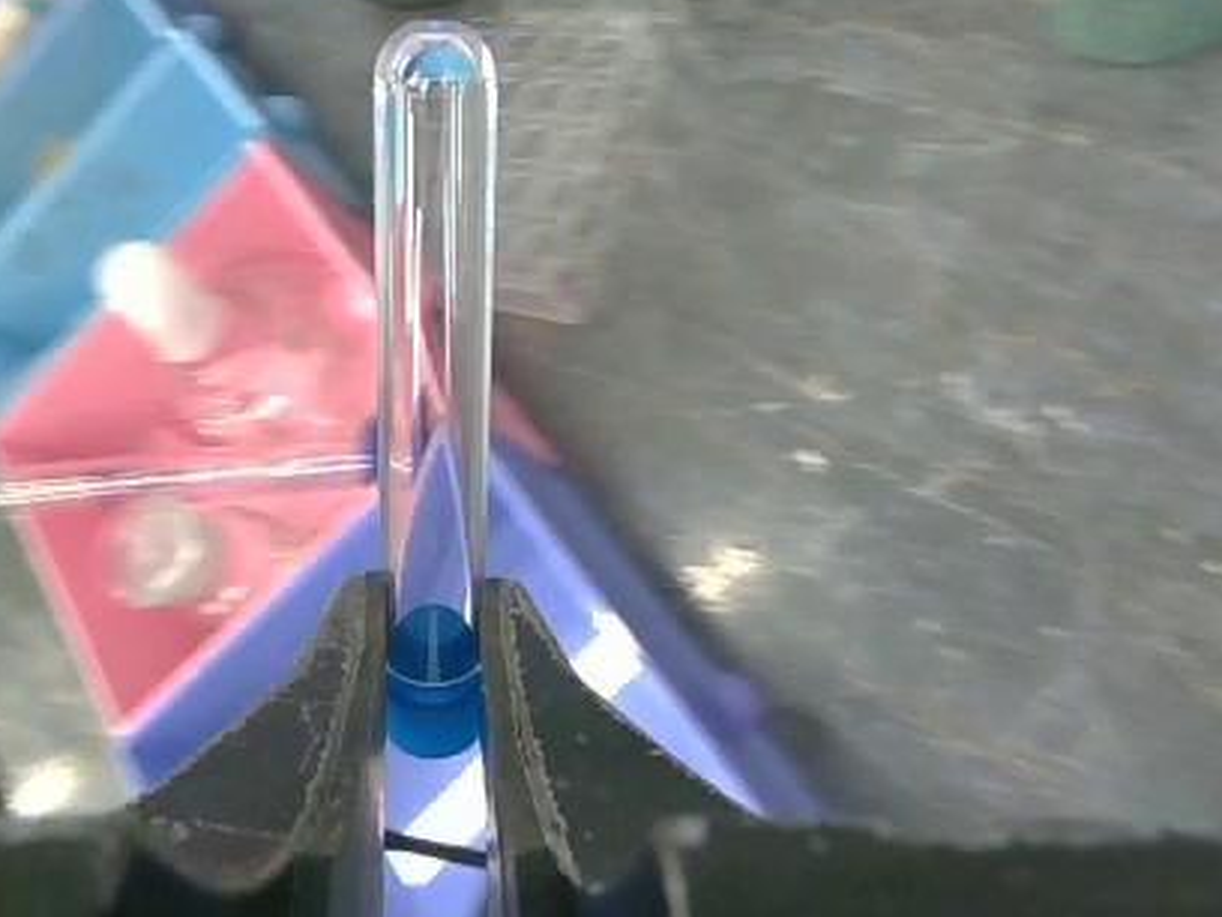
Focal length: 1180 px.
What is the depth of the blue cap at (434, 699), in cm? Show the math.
Actual size ≈ 1.8 cm
Edge pixels: (434, 606), (434, 756)
Apparent size = 756 - 606 = 150 px
Depth = focal length * actual size / apparent size = 1180 * 1.8 / 150 = 14.2 cm
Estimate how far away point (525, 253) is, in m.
0.42
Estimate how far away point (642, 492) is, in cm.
40.9
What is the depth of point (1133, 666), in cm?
32.5
